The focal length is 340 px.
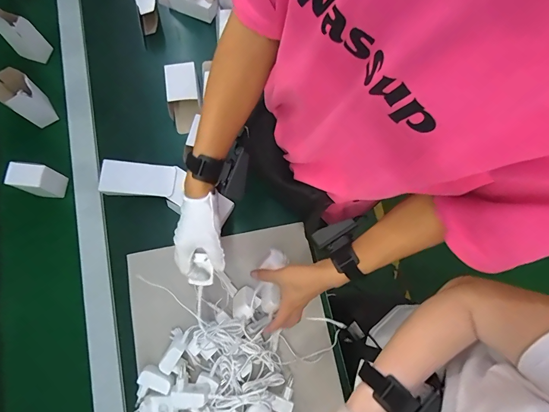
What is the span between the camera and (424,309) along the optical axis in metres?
0.452

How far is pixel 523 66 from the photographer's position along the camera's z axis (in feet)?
0.672

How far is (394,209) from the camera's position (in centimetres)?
47.3

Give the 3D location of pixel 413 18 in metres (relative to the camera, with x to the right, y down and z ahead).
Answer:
(0.094, -0.127, 0.228)

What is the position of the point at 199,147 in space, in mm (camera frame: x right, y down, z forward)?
(-102, -80, 447)

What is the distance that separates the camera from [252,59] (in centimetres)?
41.9

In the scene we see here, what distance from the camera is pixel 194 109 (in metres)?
0.704

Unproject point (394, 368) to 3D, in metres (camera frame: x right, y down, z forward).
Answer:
(0.144, 0.196, 0.428)

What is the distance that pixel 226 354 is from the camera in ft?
1.904

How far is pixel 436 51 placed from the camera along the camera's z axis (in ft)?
0.758

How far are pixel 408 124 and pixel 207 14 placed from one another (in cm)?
64.9

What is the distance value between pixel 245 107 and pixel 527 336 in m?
0.400

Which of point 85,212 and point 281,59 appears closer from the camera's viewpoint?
point 281,59

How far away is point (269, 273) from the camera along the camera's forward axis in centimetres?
54.4

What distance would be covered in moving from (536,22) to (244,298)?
1.776ft

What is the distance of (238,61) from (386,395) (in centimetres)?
44.3

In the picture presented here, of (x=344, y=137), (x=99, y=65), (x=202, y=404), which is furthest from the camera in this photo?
(x=99, y=65)

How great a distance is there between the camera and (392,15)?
0.238m

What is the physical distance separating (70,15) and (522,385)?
1.031m

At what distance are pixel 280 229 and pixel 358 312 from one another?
8.43 inches

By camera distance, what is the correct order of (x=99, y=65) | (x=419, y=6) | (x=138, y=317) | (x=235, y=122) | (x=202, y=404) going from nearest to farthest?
(x=419, y=6)
(x=235, y=122)
(x=202, y=404)
(x=138, y=317)
(x=99, y=65)

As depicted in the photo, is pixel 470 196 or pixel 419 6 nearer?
pixel 419 6

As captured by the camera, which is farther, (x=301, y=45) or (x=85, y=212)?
(x=85, y=212)
